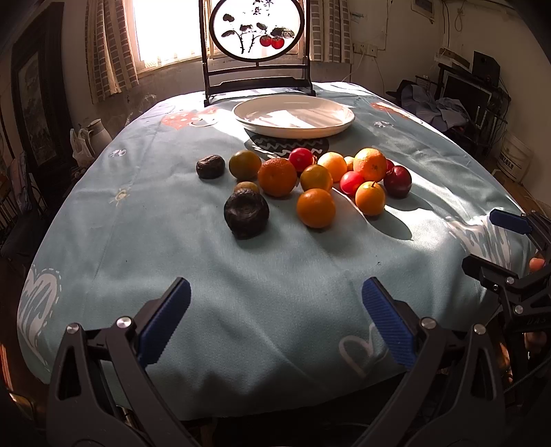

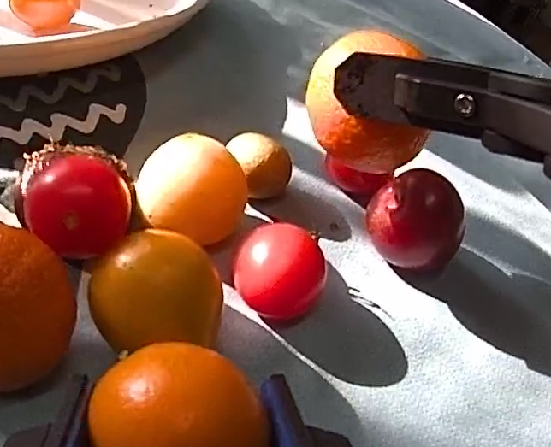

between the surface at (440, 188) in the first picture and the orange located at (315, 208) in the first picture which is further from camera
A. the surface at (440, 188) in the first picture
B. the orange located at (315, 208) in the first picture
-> A. the surface at (440, 188) in the first picture
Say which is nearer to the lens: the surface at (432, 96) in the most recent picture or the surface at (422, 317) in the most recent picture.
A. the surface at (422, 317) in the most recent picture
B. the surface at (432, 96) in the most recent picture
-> B. the surface at (432, 96) in the most recent picture
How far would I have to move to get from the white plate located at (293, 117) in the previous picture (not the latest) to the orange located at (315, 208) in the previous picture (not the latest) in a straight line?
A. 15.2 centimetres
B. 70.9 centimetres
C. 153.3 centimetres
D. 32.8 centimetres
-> D. 32.8 centimetres
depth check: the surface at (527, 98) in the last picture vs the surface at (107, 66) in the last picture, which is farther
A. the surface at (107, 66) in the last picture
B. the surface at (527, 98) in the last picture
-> A. the surface at (107, 66) in the last picture
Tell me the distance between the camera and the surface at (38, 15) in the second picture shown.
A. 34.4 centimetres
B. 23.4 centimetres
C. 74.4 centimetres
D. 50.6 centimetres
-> B. 23.4 centimetres
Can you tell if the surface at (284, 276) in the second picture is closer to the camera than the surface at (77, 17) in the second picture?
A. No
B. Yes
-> B. Yes
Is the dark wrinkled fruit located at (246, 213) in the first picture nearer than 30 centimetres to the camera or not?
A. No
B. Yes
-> B. Yes
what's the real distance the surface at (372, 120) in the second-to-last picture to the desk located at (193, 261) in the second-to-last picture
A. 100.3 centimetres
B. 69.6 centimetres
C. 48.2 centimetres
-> C. 48.2 centimetres
